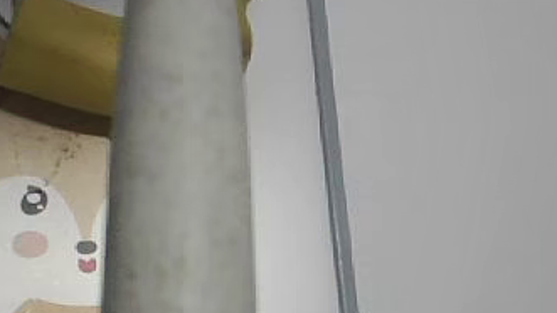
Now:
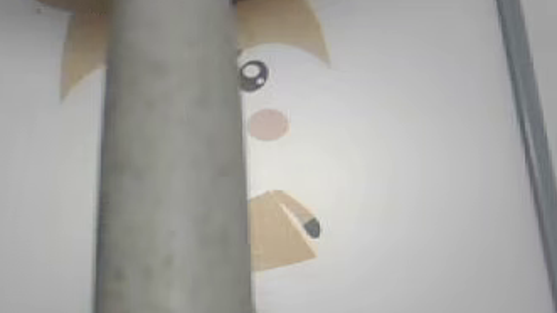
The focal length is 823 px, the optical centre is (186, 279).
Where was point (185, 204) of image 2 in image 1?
moved
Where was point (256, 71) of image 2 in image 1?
hidden
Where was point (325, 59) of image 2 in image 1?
hidden
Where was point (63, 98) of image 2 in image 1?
out of view
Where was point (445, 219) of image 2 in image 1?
out of view
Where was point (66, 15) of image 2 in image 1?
out of view
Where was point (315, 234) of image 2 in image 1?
out of view
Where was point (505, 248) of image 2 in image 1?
out of view
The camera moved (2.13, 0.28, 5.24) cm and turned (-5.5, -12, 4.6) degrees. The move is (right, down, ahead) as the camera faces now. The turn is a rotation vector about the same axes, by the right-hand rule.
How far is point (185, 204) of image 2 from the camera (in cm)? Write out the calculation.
In image 1: it moved, so can't triangulate
Estimated depth ≈ 8.8 cm
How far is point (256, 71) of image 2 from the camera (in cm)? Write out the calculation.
In image 1: hidden, so can't triangulate
Estimated depth ≈ 26.6 cm
